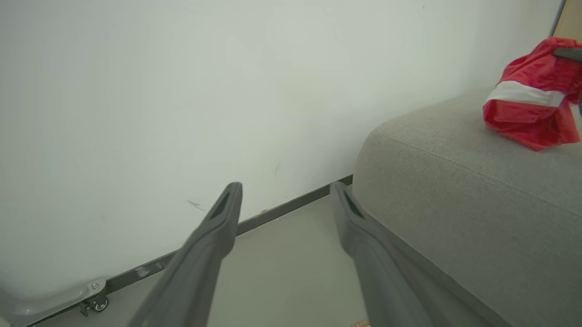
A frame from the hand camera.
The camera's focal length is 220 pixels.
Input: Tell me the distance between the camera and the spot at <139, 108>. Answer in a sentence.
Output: I'd estimate 48.8 centimetres.
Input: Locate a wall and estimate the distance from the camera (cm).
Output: <182, 163>, 57.9 centimetres
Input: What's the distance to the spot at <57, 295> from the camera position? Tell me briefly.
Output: 52.5 centimetres or so.
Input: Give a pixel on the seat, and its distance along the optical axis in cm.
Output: <454, 181>, 39.5 centimetres
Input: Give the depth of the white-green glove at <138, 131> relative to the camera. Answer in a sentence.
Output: This image doesn't seem to have a white-green glove in it.
